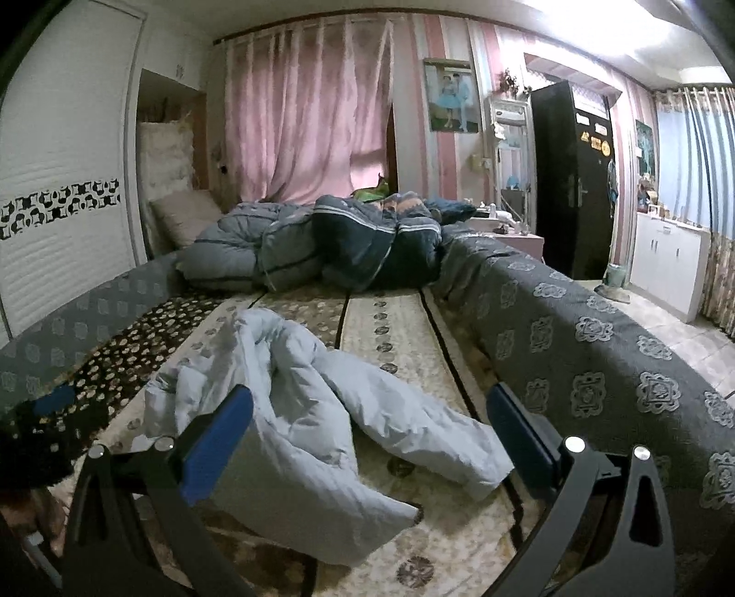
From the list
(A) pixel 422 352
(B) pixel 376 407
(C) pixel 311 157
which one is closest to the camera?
(B) pixel 376 407

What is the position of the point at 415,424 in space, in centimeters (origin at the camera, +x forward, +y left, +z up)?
(42.8, -6.8, -19.9)

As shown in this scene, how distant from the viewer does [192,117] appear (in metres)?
1.668

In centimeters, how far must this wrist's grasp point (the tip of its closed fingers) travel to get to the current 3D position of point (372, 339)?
71.5

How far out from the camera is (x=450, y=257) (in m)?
1.074

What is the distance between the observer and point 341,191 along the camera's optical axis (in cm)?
204.3

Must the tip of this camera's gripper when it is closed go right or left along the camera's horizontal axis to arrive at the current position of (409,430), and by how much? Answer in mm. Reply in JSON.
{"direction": "right", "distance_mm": 56}

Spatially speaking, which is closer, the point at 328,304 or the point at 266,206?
the point at 328,304

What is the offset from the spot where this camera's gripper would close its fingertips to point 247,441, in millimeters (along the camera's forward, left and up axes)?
(116, 132, -107)

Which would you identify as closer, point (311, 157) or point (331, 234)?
point (331, 234)

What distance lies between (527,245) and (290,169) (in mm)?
1694

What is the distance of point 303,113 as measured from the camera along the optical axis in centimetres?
168.7

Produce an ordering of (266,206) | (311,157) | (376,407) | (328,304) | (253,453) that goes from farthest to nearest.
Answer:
1. (311,157)
2. (266,206)
3. (328,304)
4. (376,407)
5. (253,453)

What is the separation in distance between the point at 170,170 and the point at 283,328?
6.464 feet

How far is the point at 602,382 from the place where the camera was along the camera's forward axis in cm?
30.2

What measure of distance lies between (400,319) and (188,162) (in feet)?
7.269

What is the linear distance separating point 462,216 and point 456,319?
0.813m

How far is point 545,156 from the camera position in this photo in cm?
182.6

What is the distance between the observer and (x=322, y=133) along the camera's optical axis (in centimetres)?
181.1

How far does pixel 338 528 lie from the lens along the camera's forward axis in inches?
8.64

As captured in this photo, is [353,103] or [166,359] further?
[353,103]

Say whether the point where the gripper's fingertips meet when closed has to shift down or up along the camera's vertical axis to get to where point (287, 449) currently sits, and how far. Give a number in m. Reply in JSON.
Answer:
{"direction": "down", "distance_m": 0.110}

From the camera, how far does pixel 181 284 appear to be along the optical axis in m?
1.333

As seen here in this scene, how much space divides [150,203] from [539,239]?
2533mm

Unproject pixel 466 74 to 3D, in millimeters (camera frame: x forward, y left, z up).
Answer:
(1603, -745, 1828)

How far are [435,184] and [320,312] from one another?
1551mm

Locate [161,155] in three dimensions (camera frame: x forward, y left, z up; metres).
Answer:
(1.451, 1.598, 1.112)
